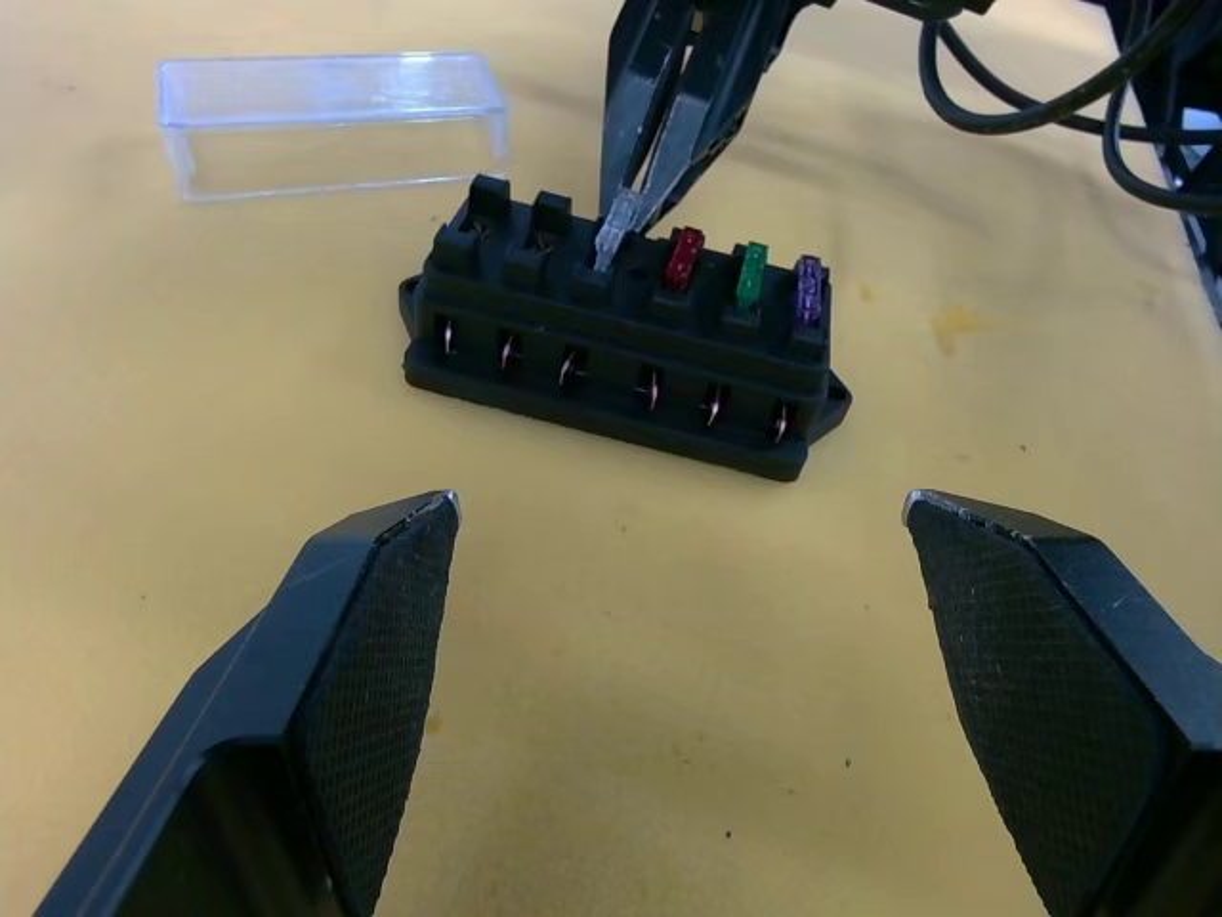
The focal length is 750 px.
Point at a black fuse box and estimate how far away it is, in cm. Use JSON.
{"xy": [690, 373], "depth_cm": 17.1}
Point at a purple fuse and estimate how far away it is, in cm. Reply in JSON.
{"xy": [808, 297], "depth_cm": 17.4}
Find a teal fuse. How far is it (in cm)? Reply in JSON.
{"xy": [757, 253], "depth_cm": 17.8}
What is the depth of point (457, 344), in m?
0.177
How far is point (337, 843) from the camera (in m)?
0.063
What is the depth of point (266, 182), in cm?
21.0
